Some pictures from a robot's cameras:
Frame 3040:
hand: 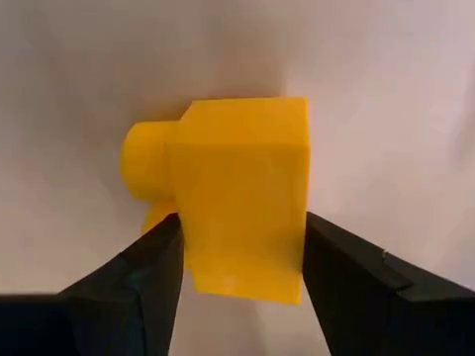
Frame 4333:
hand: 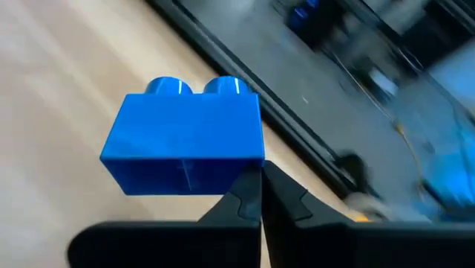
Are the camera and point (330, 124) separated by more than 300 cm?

No

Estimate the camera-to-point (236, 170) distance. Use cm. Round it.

10 cm

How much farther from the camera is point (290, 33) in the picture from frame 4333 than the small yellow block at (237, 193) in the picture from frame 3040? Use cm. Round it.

239 cm

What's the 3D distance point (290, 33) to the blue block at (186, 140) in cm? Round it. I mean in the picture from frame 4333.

266 cm

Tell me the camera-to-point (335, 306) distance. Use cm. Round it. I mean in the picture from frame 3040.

8 cm

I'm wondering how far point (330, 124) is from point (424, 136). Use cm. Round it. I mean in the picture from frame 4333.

100 cm

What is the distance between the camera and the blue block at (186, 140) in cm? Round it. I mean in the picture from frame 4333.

10 cm

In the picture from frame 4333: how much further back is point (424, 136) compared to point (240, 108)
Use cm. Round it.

213 cm

